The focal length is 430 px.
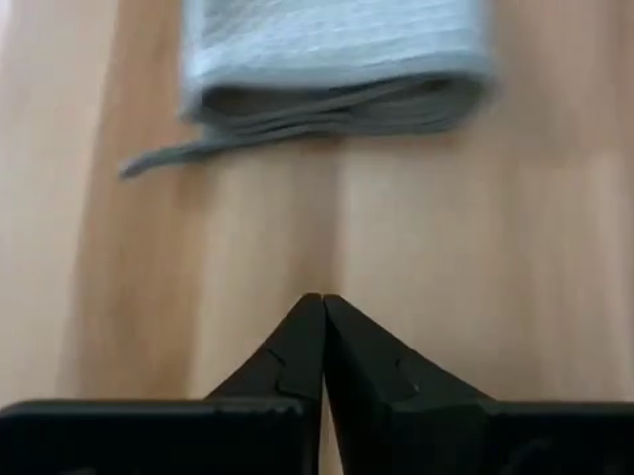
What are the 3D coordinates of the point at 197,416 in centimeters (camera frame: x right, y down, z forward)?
(-1.0, 1.4, 3.3)

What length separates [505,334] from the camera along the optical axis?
5.33 inches

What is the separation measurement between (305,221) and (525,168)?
0.075 metres

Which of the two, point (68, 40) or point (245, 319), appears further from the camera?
point (68, 40)

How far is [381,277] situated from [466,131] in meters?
0.059

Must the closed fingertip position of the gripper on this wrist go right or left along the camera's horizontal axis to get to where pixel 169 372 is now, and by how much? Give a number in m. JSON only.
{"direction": "left", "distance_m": 0.050}

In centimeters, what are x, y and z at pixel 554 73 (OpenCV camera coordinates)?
(8.2, -5.7, 15.3)

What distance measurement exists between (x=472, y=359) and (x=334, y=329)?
0.069 meters

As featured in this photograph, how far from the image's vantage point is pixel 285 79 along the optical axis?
0.130 metres

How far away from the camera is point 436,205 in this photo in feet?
0.471

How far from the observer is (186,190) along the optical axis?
0.145m

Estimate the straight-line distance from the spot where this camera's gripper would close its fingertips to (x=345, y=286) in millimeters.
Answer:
29

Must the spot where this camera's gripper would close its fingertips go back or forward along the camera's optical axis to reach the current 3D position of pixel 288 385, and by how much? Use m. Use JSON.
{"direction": "back", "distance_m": 0.050}

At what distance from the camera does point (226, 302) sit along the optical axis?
5.39 inches

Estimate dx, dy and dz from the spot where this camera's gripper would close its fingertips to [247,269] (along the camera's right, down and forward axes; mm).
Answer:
(-26, -10, 29)

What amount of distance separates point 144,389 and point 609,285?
0.150 meters

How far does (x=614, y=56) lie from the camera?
6.08 inches

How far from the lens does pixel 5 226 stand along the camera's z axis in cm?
14.2

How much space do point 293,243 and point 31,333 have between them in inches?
3.62

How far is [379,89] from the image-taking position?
0.135m

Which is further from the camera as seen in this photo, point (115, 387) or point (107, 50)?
point (107, 50)

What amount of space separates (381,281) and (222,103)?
78 millimetres

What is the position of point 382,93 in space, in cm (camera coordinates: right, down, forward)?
(2.0, -4.5, 13.5)

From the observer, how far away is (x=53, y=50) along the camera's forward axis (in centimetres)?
15.6
